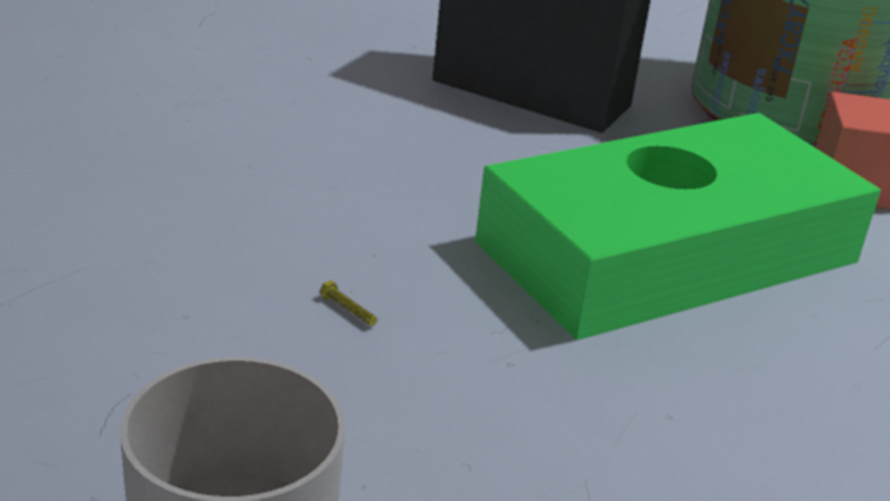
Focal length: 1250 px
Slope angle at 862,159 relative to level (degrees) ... 90°
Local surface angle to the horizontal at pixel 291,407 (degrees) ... 89°
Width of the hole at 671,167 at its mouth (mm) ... 26 mm
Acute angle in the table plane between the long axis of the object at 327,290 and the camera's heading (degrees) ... 48°
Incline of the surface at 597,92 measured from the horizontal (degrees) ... 90°
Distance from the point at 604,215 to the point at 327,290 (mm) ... 75 mm
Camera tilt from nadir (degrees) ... 58°
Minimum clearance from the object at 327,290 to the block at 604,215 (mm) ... 45 mm
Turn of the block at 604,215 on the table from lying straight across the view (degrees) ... 29°
